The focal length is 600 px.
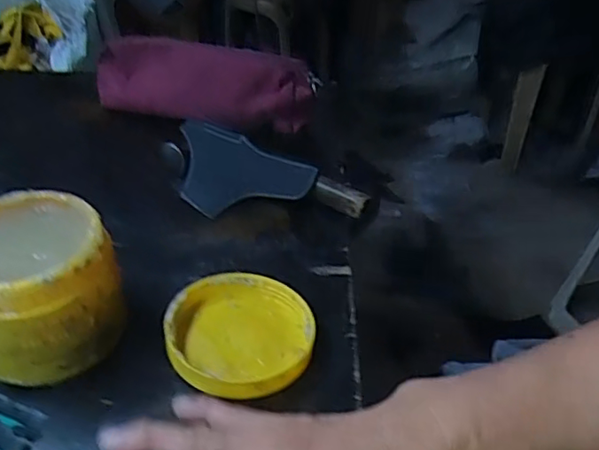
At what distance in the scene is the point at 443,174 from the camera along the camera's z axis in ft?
5.68

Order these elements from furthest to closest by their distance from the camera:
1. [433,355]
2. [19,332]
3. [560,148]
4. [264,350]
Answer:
[560,148]
[433,355]
[264,350]
[19,332]

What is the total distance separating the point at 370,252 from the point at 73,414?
1.19 m

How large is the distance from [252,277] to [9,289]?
6.33 inches

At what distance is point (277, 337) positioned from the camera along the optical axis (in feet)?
1.31

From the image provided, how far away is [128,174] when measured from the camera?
1.849 feet

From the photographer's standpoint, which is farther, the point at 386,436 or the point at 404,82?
the point at 404,82

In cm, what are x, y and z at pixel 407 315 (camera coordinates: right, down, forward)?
(24.8, 20.9, 137.8)

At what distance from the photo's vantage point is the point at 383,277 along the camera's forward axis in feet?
4.77

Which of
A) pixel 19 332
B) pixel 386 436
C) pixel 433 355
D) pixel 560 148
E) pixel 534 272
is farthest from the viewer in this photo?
pixel 560 148

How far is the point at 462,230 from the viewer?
1.59 metres

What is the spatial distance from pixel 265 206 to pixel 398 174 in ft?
4.56

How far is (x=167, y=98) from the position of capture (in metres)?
0.61

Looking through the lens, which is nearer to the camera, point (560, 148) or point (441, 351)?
point (441, 351)

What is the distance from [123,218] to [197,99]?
159mm

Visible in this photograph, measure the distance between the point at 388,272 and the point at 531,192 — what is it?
0.62 meters

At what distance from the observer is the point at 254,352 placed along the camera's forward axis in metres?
0.39

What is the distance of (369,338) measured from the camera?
4.314 feet

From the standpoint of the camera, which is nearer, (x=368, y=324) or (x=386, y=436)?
(x=386, y=436)

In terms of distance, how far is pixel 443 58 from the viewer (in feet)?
6.16

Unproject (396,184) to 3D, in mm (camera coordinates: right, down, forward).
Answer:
(296, -123, 1824)

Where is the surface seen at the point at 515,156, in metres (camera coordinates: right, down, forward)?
(0.668, -0.213, 1.851)

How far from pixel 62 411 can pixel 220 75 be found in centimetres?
35.4
